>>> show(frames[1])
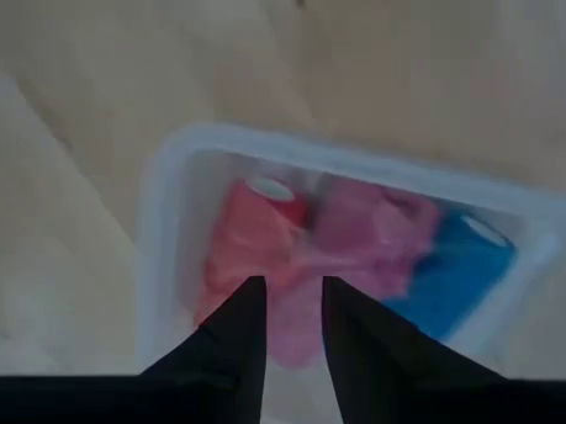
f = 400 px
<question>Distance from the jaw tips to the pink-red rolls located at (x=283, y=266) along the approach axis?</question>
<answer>0.08 m.</answer>
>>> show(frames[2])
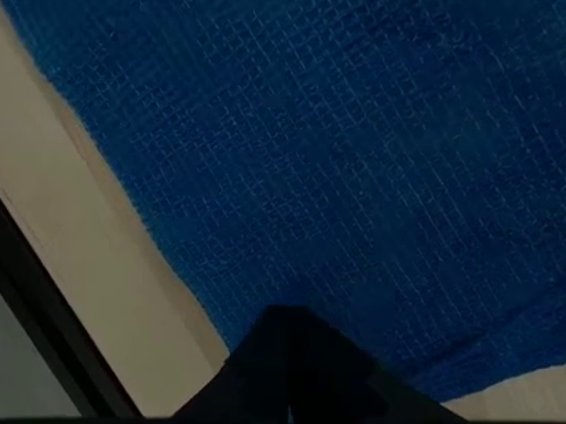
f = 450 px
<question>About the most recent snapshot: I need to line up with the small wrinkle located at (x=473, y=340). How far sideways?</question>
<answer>0.04 m to the right.</answer>
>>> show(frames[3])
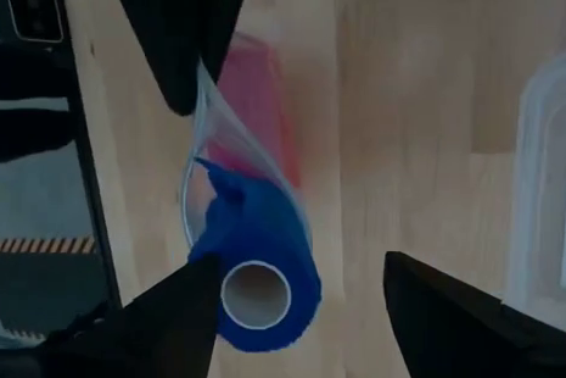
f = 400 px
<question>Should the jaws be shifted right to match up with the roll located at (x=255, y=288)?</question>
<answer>No.</answer>
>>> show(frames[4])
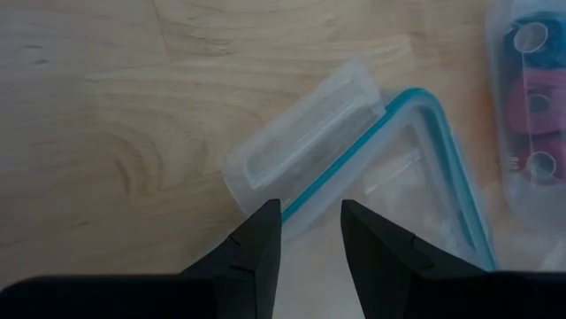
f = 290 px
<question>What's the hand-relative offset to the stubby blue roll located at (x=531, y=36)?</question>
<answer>0.17 m to the right / 0.07 m up / 0.14 m forward.</answer>
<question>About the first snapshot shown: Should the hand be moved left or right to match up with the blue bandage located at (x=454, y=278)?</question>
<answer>Right.</answer>
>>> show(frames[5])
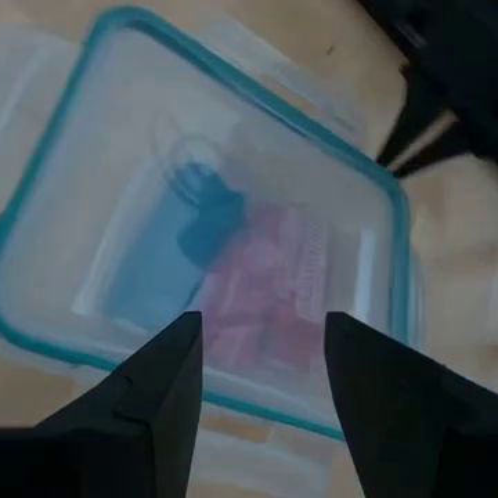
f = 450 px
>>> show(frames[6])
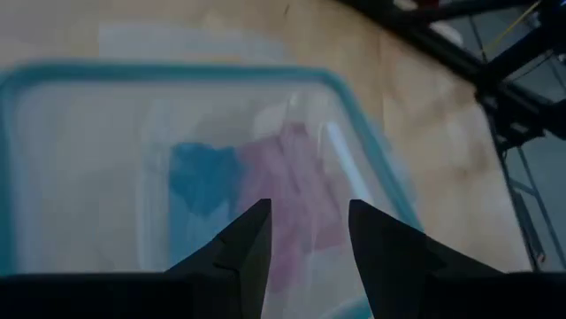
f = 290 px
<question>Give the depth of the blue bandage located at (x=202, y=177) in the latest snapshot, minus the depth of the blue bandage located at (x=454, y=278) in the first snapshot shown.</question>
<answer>0.04 m.</answer>
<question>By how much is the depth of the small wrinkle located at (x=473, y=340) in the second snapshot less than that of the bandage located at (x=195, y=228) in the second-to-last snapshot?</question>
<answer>0.21 m.</answer>
